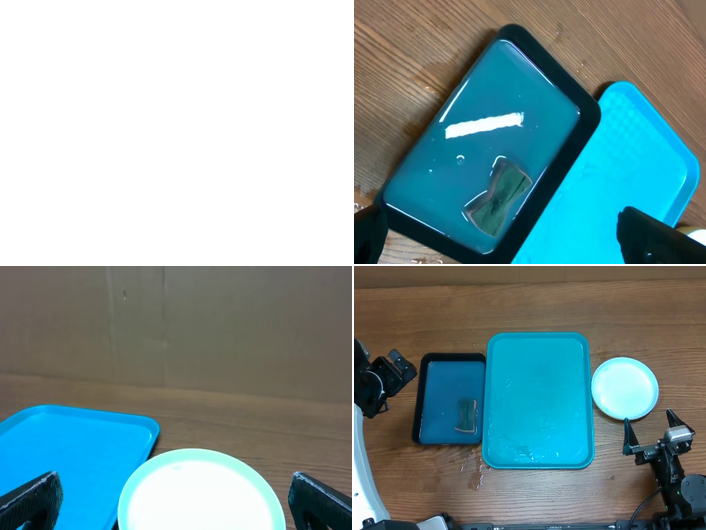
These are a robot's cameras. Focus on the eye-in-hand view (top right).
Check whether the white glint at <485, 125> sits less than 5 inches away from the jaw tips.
no
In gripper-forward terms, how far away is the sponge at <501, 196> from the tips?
16.8 centimeters
